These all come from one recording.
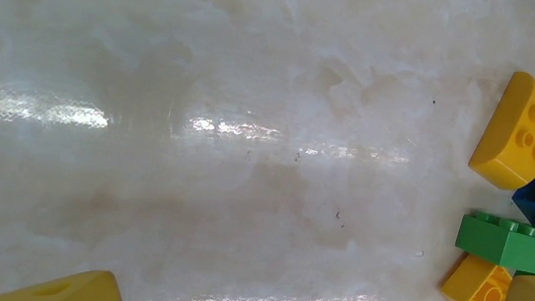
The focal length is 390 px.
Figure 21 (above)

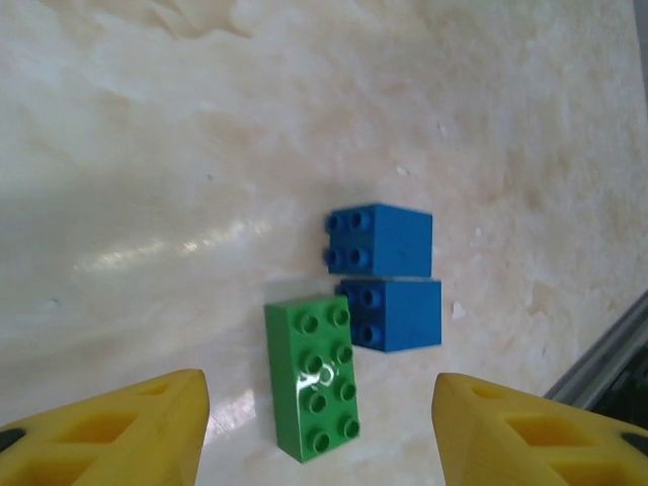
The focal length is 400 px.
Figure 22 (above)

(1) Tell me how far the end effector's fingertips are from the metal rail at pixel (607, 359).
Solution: 42.0 centimetres
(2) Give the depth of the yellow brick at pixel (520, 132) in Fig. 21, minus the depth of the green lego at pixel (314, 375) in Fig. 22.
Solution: 4.9 centimetres
